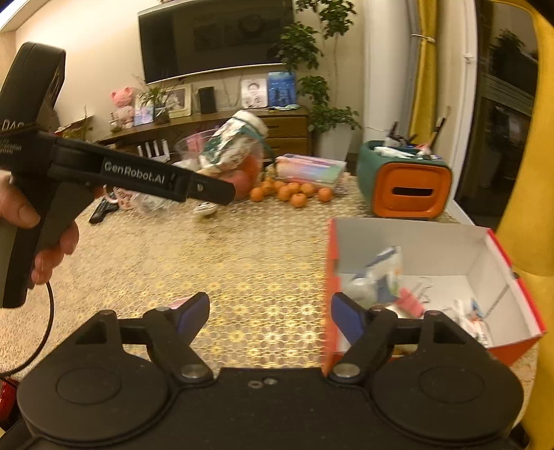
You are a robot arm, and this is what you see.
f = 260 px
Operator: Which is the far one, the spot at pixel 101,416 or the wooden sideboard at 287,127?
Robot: the wooden sideboard at 287,127
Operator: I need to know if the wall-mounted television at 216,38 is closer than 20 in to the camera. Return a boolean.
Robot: false
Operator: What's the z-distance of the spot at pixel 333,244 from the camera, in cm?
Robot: 31.1 cm
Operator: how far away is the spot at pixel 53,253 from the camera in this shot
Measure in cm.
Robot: 14.0 cm
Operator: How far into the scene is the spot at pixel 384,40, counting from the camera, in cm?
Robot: 112.0 cm
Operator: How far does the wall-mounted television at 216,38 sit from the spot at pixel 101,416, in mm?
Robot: 2097 mm
